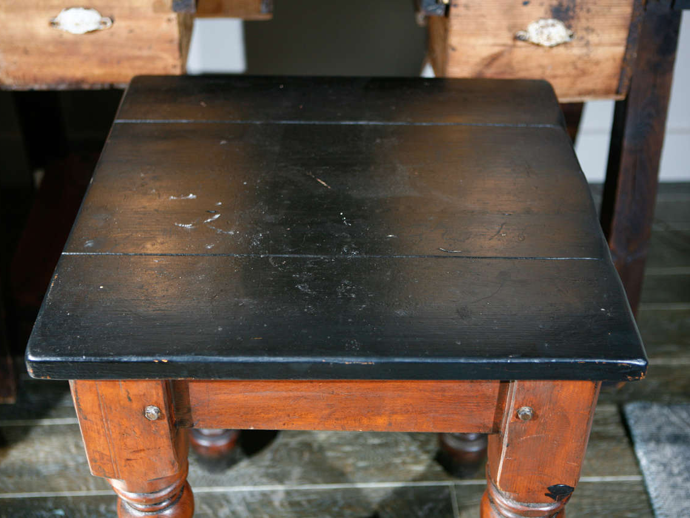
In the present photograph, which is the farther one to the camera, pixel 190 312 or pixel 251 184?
pixel 251 184

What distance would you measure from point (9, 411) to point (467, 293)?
1.01 meters

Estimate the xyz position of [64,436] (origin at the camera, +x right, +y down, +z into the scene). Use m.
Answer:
(-0.49, 0.31, 1.32)

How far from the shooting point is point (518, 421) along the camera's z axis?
712 millimetres

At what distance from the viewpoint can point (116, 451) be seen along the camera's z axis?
726mm

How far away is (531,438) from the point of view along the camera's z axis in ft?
2.36

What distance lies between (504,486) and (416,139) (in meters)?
0.44

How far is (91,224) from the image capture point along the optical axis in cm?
80

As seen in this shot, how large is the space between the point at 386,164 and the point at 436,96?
0.20m

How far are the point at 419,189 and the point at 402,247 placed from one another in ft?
0.39

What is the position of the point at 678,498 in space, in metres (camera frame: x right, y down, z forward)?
(0.54, 0.39, 1.22)

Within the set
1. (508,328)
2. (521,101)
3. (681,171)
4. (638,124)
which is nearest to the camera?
(508,328)

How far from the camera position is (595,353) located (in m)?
0.66

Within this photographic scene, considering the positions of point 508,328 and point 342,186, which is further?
point 342,186

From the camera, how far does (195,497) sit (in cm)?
122

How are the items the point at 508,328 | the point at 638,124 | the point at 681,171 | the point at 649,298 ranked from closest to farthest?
the point at 508,328 → the point at 638,124 → the point at 649,298 → the point at 681,171

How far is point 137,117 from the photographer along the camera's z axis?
987 mm

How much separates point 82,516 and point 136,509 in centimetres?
46

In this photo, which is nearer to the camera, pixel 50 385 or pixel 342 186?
pixel 342 186

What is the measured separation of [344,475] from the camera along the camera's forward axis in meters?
1.26

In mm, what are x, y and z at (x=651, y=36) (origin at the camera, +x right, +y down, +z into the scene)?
(473, -343, 1165)

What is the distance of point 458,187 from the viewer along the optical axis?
2.84 feet

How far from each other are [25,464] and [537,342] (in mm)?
969
